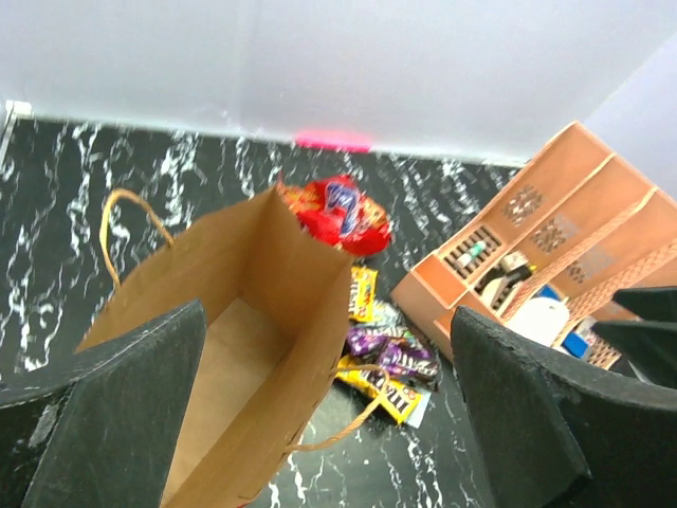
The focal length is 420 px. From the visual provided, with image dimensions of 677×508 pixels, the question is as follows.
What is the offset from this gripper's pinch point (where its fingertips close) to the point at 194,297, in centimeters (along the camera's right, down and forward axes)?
(-15.6, 2.9, 32.9)

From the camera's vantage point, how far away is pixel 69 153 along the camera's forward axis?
680 mm

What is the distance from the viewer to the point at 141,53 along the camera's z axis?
664 millimetres

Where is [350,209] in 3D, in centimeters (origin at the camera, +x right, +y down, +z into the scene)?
(3.1, -7.5, 65.1)

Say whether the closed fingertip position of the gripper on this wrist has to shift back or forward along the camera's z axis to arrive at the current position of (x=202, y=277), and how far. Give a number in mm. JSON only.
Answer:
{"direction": "forward", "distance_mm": 317}

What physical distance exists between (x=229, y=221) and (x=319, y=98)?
0.477 meters

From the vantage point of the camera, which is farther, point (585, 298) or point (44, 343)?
point (585, 298)

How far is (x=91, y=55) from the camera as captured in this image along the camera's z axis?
0.653 metres

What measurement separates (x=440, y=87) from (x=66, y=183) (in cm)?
70.4

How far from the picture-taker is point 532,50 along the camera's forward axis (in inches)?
31.42

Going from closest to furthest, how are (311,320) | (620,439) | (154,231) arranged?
(620,439) < (311,320) < (154,231)

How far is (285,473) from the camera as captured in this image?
1.725ft

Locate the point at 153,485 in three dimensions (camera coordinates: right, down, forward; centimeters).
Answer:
(-4.6, 6.0, 10.8)

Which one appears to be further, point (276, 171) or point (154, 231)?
point (276, 171)

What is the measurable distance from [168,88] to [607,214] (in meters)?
0.790

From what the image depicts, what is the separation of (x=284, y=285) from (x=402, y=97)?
523mm

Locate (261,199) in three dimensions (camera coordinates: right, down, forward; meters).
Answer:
(-0.069, -0.058, 0.419)

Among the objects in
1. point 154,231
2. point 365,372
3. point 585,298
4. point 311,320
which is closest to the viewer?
point 311,320

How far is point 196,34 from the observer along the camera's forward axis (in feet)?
2.155

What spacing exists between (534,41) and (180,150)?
2.295 feet

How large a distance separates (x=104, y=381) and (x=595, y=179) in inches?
31.35

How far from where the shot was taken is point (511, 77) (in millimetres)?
842

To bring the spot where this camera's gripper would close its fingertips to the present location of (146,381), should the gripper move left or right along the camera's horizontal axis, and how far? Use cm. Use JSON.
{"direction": "left", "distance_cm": 4.4}

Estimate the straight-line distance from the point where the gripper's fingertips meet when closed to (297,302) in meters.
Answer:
0.370

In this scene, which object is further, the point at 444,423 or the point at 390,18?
the point at 390,18

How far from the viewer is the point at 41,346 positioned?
0.520 m

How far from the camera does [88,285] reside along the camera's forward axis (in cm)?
57.8
